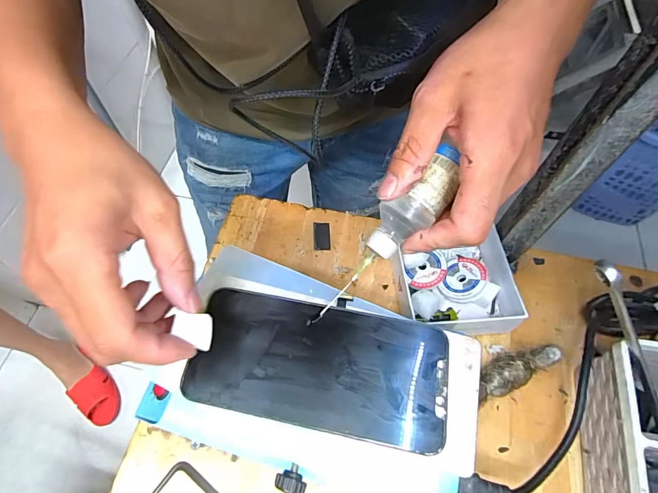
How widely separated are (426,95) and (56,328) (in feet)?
4.38

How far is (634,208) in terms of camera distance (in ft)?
4.22

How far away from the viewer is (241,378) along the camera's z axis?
22.9cm

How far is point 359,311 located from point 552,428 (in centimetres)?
22.6

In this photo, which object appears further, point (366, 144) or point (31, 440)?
point (31, 440)

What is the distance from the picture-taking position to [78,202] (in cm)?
17.0

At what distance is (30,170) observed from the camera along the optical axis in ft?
0.61

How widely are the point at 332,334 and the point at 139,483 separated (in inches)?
9.07

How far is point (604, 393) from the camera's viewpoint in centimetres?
32.3

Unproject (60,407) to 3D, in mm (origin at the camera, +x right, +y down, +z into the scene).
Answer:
(-707, 424, 951)

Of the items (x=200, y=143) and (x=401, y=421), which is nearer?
(x=401, y=421)

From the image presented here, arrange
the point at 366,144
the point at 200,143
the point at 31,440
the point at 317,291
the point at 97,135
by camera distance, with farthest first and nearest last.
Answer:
the point at 31,440 → the point at 366,144 → the point at 200,143 → the point at 317,291 → the point at 97,135

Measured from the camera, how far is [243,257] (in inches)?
10.95

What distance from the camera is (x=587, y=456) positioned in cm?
32.7

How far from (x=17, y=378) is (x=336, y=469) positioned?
1.15 m

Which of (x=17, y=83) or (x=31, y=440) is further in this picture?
(x=31, y=440)

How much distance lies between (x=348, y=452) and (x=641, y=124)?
27.0 centimetres

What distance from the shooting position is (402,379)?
232mm

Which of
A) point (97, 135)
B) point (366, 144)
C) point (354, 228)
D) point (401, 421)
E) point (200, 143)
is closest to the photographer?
point (97, 135)

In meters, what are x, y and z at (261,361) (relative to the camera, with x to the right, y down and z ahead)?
(-0.043, 0.072, 0.236)

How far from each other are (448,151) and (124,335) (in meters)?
0.20

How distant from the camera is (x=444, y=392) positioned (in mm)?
230

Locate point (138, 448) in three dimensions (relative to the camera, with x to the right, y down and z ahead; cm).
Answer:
(-17.1, 18.1, 32.8)
